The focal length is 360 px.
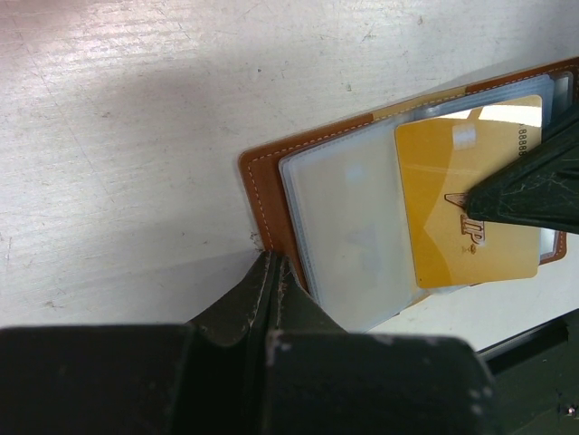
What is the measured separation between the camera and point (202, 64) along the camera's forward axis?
11.9 centimetres

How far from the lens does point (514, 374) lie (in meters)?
0.258

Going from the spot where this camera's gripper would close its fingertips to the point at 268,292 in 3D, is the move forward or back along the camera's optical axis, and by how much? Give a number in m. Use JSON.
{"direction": "back", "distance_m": 0.049}

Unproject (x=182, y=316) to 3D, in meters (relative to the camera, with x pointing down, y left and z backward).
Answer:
(0.040, 0.044, -0.148)

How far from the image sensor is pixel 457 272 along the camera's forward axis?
0.169 metres

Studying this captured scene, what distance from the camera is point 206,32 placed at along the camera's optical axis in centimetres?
11.6

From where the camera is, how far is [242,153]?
0.134 meters

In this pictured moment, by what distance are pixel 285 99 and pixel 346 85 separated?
0.086 ft

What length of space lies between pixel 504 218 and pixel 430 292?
6.3cm

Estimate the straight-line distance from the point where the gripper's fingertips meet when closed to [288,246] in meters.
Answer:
0.009

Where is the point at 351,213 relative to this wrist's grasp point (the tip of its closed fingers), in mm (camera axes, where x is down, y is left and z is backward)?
(-21, -33, -6)

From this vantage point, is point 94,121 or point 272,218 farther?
point 272,218

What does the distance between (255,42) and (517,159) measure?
0.111m

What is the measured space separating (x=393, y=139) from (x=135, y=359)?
0.142m

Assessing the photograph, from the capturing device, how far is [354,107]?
14.3 cm

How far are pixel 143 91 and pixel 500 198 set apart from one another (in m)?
0.140

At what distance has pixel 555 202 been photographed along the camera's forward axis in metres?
0.137

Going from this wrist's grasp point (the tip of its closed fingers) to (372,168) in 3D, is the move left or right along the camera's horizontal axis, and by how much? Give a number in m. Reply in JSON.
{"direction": "right", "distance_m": 0.041}

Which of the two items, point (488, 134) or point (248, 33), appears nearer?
point (248, 33)

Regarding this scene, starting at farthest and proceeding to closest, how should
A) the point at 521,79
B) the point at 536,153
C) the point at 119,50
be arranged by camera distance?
the point at 521,79 > the point at 536,153 > the point at 119,50

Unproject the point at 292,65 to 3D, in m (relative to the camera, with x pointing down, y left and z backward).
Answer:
(-0.057, -0.002, -0.129)

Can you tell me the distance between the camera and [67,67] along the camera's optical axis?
0.107 metres

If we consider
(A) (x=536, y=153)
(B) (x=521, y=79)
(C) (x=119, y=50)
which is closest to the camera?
(C) (x=119, y=50)

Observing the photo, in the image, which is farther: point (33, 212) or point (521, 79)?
point (521, 79)

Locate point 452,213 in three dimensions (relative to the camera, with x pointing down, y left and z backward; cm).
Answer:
(-0.4, -7.4, -15.8)

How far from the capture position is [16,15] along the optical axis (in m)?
0.099

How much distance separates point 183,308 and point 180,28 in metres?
0.104
